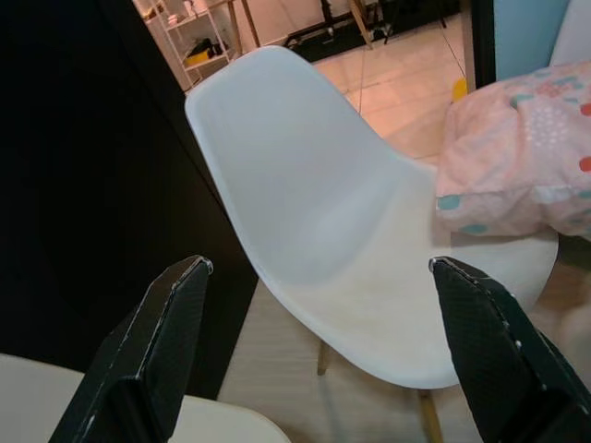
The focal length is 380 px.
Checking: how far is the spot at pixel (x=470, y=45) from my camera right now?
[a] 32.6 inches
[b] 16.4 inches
[a] 32.6 inches

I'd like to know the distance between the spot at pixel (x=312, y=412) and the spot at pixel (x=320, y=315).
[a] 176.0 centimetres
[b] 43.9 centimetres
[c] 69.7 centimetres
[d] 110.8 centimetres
[b] 43.9 centimetres

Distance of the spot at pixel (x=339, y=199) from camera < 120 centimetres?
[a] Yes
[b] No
[a] Yes

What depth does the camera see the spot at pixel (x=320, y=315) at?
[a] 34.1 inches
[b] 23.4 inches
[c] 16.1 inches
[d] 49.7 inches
[b] 23.4 inches

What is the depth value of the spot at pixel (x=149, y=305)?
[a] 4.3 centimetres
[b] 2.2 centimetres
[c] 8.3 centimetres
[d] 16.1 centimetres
[c] 8.3 centimetres

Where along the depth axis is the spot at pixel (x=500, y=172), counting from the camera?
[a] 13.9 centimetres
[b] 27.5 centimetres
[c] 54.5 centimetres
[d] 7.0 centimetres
[c] 54.5 centimetres

